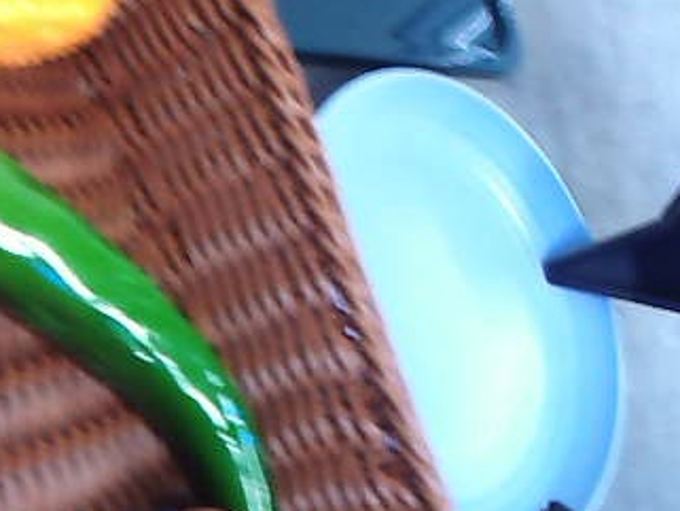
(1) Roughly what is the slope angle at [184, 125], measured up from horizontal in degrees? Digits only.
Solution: 65
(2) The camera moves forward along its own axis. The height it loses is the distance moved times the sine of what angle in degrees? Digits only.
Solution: 40
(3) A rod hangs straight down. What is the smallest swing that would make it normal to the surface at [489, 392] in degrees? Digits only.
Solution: 2
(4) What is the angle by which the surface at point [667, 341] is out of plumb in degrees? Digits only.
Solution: 90
